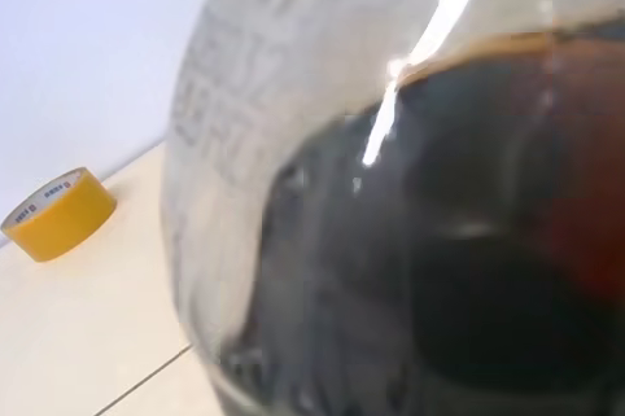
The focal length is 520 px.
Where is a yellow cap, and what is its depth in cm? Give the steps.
Position in the image: (68, 209)
Edges: (23, 248), (99, 181)
Size in the image = sqrt((99 - 23)^2 + (248 - 181)^2) = 101 px
Real size: about 8.8 cm
Depth = focal length * real size / size in the image = 520 * 8.8 / 101 = 45.3 cm
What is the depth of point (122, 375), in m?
0.281
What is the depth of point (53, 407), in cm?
28.8
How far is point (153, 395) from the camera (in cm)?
25.6
